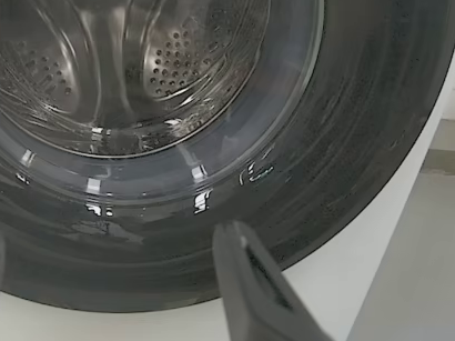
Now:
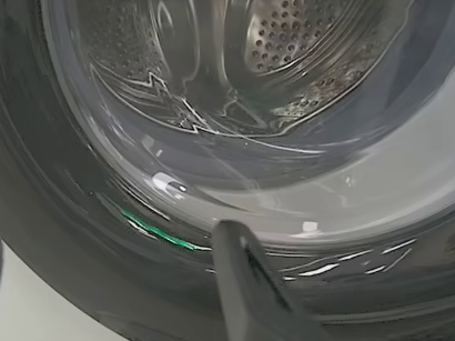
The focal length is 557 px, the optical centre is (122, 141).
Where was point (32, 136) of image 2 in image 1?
out of view
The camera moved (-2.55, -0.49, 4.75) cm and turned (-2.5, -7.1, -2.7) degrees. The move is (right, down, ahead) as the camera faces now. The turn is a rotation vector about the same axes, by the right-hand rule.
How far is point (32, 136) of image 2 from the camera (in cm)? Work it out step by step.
Match in image 1: out of view, so can't triangulate
Estimated depth ≈ 38.7 cm
